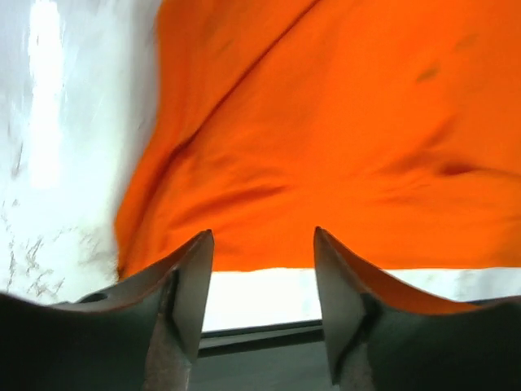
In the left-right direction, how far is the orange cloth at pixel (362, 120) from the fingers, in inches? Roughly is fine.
The sideways correction needed to align the end effector with the orange cloth at pixel (362, 120) is 3 in right.
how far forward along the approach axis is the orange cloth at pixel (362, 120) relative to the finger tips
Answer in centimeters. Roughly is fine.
Only counting the approach direction, the orange cloth at pixel (362, 120) is forward of the fingertip plane by 11 cm.
